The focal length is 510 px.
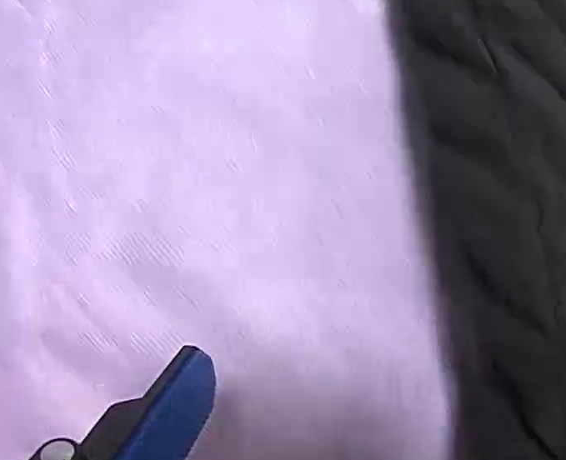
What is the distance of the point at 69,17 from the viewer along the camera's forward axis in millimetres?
196

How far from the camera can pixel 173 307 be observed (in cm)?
14.9

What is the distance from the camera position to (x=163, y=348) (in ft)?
0.48

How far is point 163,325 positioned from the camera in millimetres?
149

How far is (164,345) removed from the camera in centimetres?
14.8

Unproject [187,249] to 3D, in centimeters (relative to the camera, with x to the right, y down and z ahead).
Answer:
(-2.8, 0.6, 15.0)

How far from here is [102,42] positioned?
0.615ft

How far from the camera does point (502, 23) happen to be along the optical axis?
0.13m

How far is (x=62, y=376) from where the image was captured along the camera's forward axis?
15.8 cm

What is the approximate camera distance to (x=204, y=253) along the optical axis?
0.487ft
